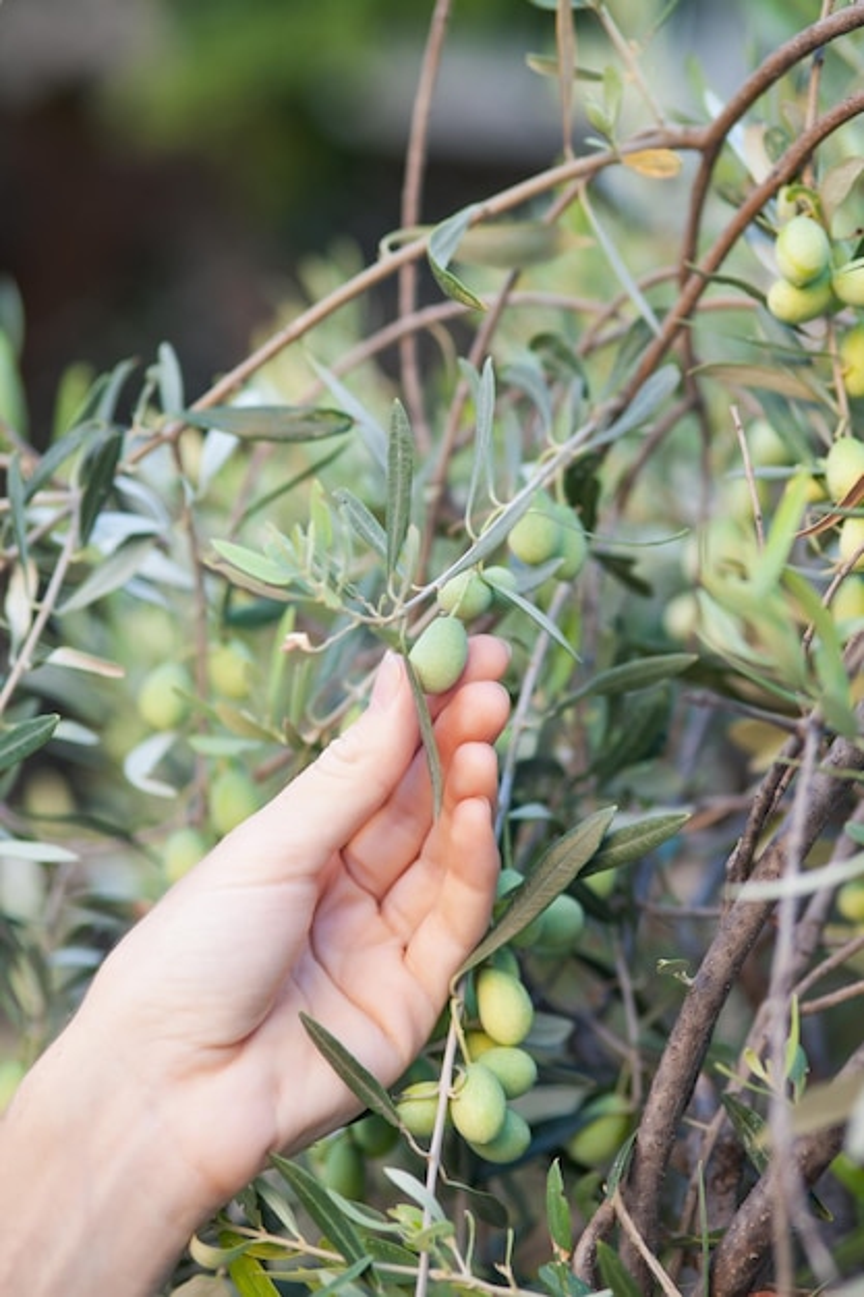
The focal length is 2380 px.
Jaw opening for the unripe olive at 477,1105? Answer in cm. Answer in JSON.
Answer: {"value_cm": 1.5}
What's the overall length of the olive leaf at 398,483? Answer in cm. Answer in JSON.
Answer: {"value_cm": 4.6}
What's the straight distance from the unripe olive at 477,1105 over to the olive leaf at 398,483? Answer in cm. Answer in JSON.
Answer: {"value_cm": 16.7}
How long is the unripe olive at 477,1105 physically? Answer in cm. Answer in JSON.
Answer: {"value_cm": 2.1}
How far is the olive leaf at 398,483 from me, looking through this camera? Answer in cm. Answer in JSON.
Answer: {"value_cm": 63.8}
